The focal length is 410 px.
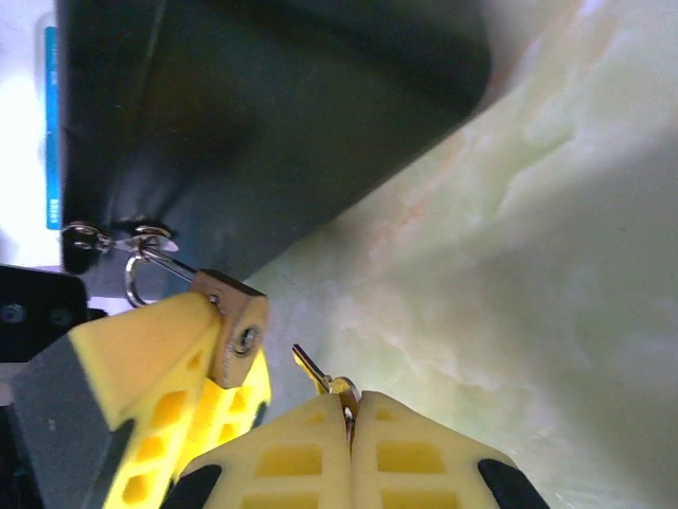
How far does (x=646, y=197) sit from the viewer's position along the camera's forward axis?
0.08m

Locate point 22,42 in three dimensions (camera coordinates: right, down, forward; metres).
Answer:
(-0.218, -0.145, 0.280)

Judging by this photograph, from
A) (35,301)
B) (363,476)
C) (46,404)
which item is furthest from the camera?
(35,301)

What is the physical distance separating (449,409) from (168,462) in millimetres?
83

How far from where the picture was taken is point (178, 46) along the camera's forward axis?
0.07m

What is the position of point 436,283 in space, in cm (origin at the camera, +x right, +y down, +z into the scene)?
(3.0, 0.9, 13.0)

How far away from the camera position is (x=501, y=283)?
110 mm

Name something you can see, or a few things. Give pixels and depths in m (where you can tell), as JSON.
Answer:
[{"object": "padlock", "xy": [239, 332], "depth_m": 0.120}, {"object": "box", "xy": [274, 107]}, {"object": "pale green marbled counter", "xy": [530, 276], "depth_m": 0.103}, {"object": "key", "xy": [317, 374]}]

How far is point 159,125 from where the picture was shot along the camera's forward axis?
0.298 ft

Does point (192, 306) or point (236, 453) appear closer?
point (236, 453)

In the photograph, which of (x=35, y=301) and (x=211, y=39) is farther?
(x=35, y=301)

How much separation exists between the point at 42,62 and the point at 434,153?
0.31 meters

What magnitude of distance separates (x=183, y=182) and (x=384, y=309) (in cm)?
8.0

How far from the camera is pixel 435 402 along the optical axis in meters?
0.13

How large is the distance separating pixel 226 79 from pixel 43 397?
0.338 feet

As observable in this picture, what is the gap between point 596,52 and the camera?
91mm

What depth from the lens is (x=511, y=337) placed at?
0.11m

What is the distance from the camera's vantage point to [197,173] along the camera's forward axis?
0.11 m
